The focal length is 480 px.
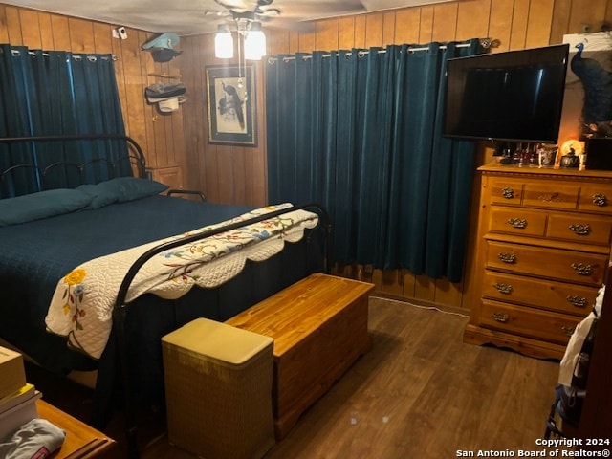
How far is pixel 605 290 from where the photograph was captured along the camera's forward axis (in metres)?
1.25

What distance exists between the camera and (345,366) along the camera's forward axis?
268 centimetres

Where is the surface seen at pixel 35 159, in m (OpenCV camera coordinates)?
(-2.00, -0.52, 3.53)

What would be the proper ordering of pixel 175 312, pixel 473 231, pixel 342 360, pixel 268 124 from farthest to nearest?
pixel 268 124
pixel 473 231
pixel 342 360
pixel 175 312

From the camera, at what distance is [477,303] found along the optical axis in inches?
117

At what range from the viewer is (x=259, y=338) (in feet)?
6.48

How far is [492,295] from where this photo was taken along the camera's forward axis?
115 inches

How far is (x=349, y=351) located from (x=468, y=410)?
68 centimetres

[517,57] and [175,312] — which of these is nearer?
[175,312]

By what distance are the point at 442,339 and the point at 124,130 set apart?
10.2 feet

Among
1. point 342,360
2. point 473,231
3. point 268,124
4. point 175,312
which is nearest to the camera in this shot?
point 175,312

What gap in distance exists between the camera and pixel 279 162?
13.3 ft

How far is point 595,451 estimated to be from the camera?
4.49ft

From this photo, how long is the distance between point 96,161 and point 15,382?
3232mm

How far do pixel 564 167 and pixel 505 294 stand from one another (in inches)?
31.5

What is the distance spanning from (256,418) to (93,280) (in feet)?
2.92

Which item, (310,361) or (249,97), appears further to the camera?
(249,97)

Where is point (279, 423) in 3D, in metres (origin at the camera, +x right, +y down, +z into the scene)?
(-0.12, 0.88, 2.16)

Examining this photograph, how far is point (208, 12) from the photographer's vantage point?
3.42m

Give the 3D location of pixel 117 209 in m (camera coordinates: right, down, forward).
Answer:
(-1.36, -0.14, 3.44)

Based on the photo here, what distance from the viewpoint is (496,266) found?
286 centimetres

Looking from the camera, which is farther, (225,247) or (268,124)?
(268,124)

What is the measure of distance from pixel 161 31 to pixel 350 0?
6.40 ft
